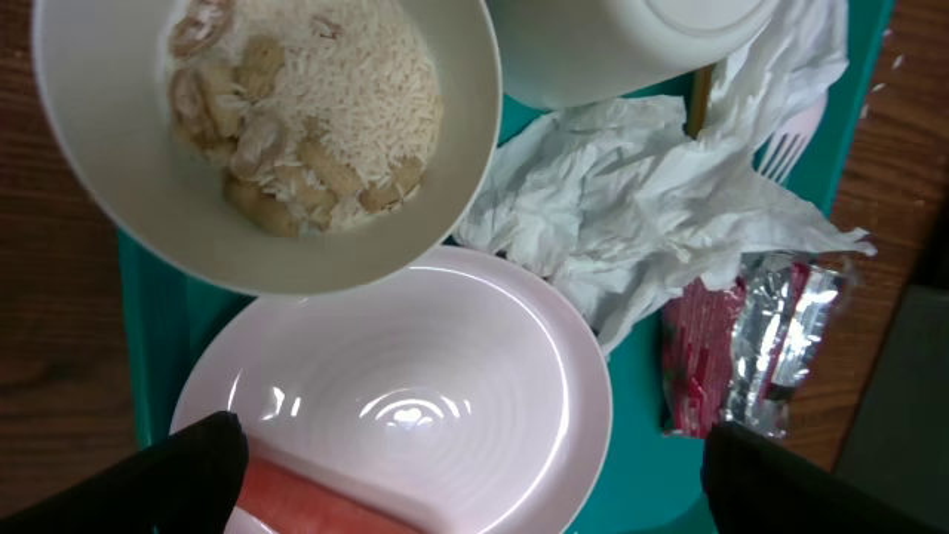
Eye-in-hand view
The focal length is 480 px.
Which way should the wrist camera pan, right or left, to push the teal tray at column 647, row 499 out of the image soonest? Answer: Left
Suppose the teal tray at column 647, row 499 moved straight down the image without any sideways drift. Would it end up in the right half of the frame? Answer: Yes
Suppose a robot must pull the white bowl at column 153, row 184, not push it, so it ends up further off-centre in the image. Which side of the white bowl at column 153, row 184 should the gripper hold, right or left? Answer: Left
